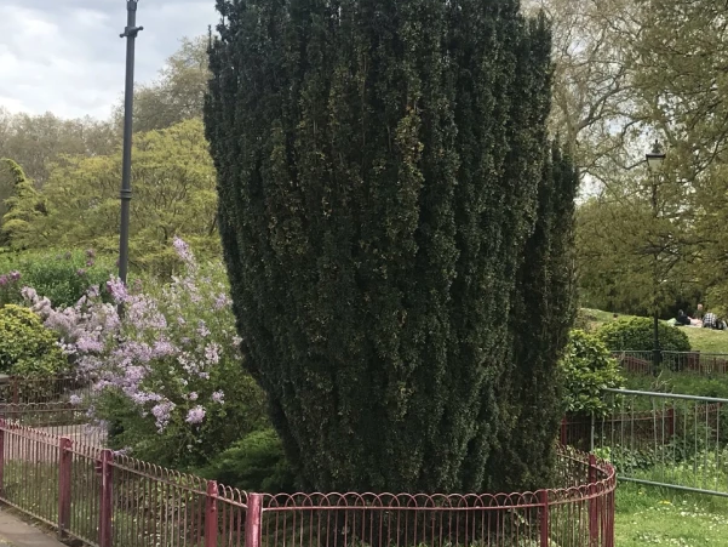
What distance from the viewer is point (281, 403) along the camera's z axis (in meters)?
6.95

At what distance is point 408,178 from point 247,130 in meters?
1.22

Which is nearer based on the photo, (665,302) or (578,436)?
(578,436)

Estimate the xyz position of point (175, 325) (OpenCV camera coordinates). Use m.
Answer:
(-1.66, 0.46, 9.34)

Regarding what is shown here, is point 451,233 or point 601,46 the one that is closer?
point 451,233

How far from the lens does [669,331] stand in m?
30.4

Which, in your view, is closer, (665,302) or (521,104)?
(521,104)

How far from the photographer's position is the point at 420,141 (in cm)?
625

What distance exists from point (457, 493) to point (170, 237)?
91.3 feet

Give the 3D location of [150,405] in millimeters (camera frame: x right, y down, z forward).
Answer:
(-1839, 1143, 9196)

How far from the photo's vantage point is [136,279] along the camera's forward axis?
11.7 m

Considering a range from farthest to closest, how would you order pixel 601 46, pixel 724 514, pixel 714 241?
pixel 601 46
pixel 714 241
pixel 724 514

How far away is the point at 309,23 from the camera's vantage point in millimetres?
6530

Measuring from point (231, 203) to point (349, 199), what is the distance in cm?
94

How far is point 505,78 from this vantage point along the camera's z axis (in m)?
6.53

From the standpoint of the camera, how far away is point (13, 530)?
8.41m

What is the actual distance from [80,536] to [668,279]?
1593 cm

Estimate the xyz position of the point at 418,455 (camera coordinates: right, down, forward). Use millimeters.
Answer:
(340, 1113, 6366)

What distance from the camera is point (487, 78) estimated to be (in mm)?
6388

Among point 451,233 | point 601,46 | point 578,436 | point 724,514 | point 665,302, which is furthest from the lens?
point 601,46

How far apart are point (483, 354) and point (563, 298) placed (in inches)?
35.6

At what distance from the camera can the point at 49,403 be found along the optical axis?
1358cm

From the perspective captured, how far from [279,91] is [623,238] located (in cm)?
1518
